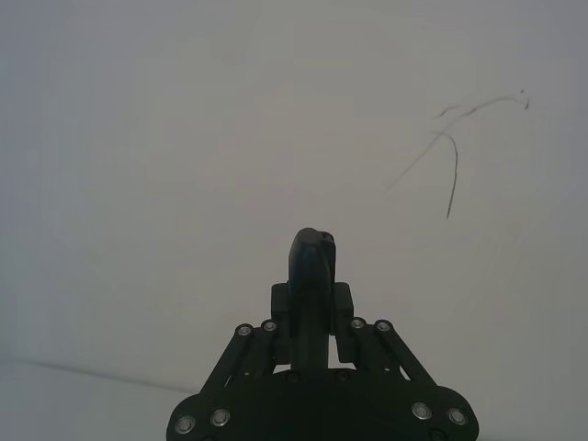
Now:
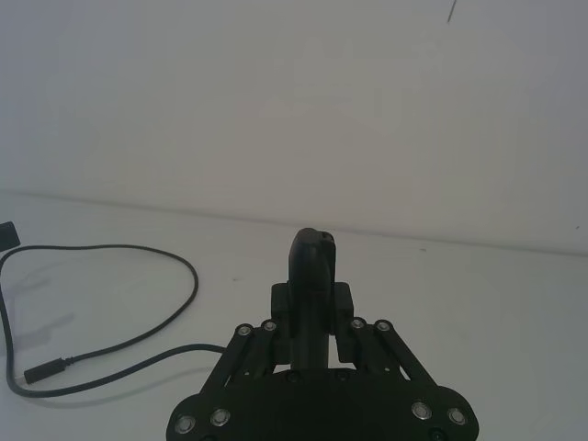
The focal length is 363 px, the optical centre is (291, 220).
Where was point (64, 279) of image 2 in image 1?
out of view
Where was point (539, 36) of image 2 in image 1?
[546, 237]
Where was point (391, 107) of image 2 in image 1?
[403, 302]
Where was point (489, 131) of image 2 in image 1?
[513, 327]
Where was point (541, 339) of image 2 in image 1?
out of view
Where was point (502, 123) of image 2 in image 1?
[526, 319]
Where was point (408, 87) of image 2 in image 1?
[418, 283]
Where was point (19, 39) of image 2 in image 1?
[57, 236]
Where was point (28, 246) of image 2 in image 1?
out of view
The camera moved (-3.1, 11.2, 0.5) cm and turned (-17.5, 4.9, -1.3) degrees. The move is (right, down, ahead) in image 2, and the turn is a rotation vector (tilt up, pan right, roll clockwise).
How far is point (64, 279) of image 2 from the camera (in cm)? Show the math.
In image 1: out of view, so can't triangulate
Depth ≈ 46.1 cm
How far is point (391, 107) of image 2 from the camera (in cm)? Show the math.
In image 1: (403, 302)
Lens distortion: small
Corrected for the turn = (403, 302) rotated by (17.5, -4.9, 1.3) degrees = (367, 191)
Parallax in y = 191 − 107 = 84 px
Pixels from centre = 191 − 220 = -29 px
Depth = (focal length × move down − pixels from centre × move ahead) / parallax = (363 × 11.2 − (-29) × 0.5) / 84 = (4065.6 − (-14.5)) / 84 = 4080.1 / 84 = 48.6 cm
